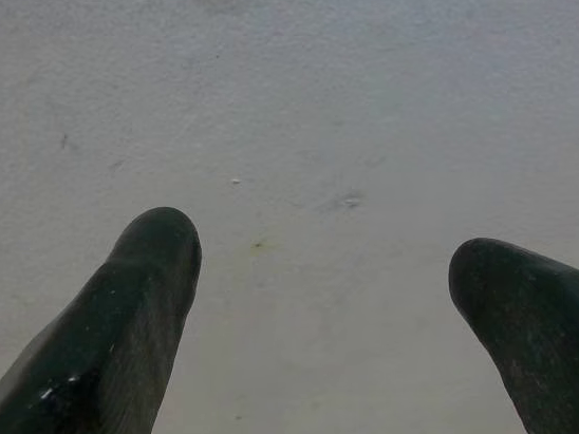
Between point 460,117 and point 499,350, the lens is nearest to point 499,350.
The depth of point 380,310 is 0.39 m.
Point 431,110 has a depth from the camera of 0.28 m.
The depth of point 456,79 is 0.27 m.
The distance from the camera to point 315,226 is 0.32 m.
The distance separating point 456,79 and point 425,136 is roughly 0.04 m.
